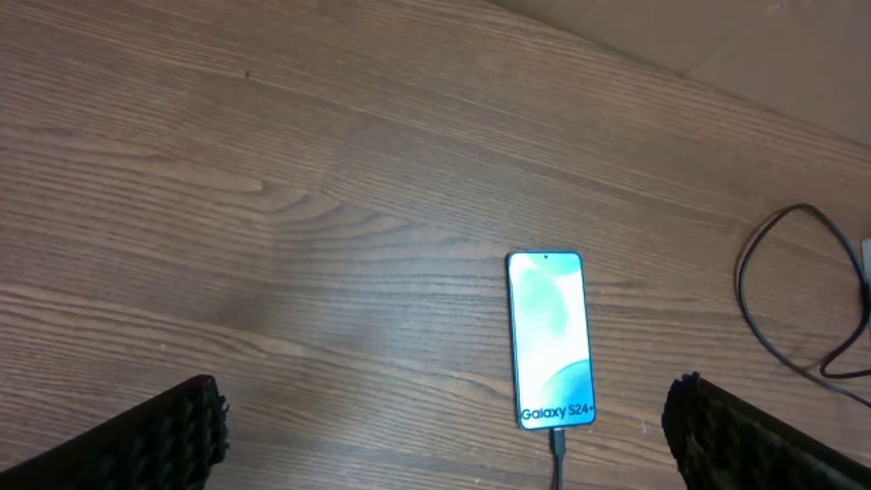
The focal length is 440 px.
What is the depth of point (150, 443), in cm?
7.5
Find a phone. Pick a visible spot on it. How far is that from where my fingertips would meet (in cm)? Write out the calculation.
Where the fingertips would meet: pixel (432, 402), depth ≈ 9.5 cm
Phone: pixel (554, 389), depth ≈ 39.5 cm
Ahead = object depth - fingertip depth = 39.5 - 9.5 = 30.0 cm
Right of the fingertips ≈ 10.6 cm
Down from the fingertips ≈ 9.5 cm
Straight-line distance = sqrt(ahead^2 + right^2 + down^2) = sqrt(30.0^2 + 10.6^2 + 9.5^2) = 33.2 cm
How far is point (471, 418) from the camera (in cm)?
38.1
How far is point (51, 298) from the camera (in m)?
0.322
